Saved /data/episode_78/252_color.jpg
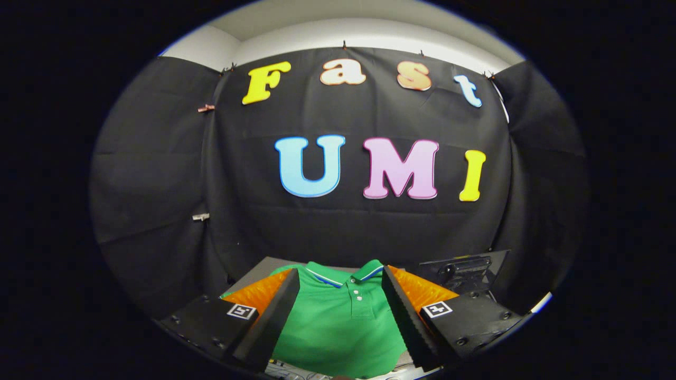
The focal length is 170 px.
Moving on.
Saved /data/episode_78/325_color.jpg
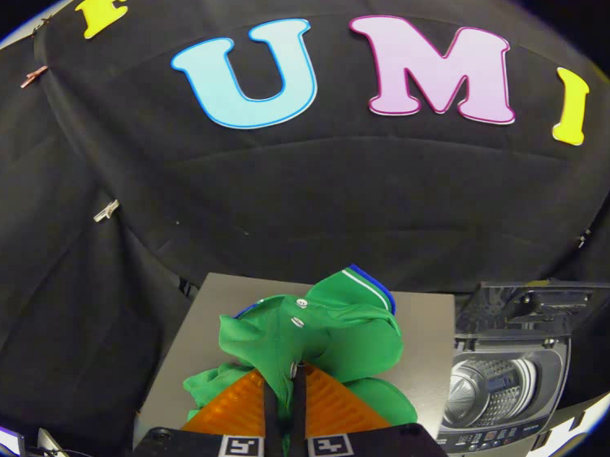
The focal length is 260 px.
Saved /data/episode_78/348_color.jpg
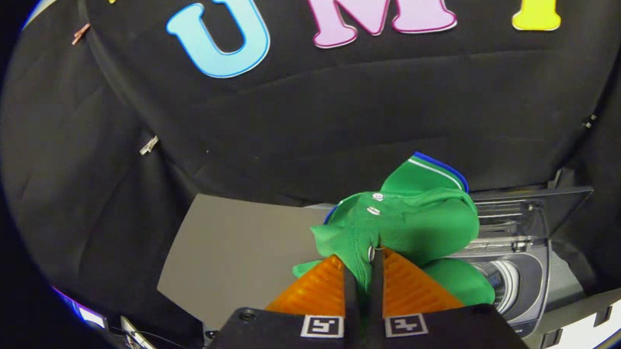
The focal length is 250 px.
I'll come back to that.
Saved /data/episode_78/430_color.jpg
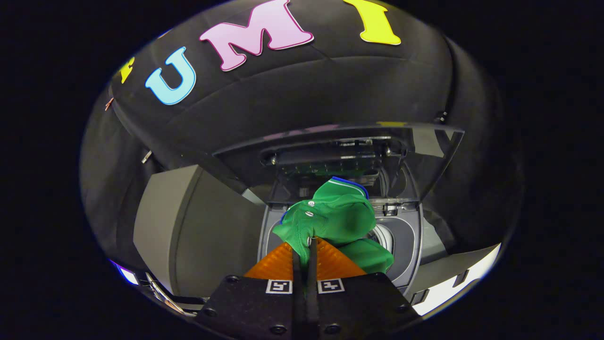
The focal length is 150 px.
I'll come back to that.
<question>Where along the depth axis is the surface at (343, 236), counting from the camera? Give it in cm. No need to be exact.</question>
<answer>14 cm</answer>
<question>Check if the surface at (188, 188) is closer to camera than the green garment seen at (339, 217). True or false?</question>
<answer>False</answer>
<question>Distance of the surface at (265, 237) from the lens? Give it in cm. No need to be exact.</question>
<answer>37 cm</answer>
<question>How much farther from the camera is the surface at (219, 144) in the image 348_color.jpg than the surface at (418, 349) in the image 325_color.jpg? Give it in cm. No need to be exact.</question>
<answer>72 cm</answer>
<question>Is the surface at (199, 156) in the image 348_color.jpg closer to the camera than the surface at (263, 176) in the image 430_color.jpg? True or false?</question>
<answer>False</answer>
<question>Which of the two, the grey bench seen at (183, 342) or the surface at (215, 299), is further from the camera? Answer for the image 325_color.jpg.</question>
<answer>The surface at (215, 299)</answer>
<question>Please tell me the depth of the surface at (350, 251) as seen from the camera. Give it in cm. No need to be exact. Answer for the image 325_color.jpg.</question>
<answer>89 cm</answer>
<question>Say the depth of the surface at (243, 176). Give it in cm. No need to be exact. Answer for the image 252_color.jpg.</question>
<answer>75 cm</answer>
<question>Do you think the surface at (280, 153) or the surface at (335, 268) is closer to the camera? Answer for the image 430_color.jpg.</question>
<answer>The surface at (335, 268)</answer>
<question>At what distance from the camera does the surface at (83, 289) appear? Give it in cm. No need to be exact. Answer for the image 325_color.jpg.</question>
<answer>59 cm</answer>
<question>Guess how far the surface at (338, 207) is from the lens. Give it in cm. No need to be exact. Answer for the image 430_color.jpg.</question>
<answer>15 cm</answer>
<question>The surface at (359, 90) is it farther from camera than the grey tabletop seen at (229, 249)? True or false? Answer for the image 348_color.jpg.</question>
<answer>True</answer>
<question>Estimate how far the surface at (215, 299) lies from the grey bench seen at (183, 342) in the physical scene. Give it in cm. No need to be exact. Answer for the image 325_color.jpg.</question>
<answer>9 cm</answer>
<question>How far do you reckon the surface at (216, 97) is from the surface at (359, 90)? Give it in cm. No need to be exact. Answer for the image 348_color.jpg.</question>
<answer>48 cm</answer>
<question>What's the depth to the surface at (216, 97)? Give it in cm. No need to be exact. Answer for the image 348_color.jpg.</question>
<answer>76 cm</answer>
